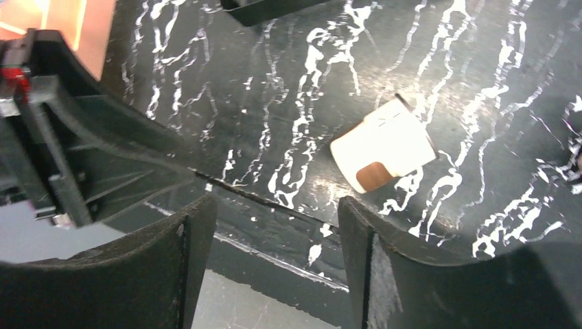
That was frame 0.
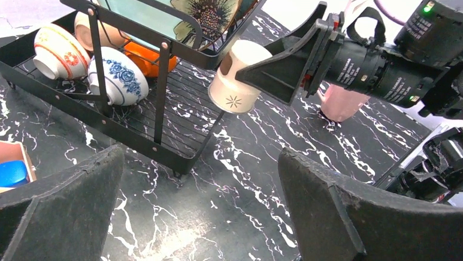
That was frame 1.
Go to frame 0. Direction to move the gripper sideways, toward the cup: right.
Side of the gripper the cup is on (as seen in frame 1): left
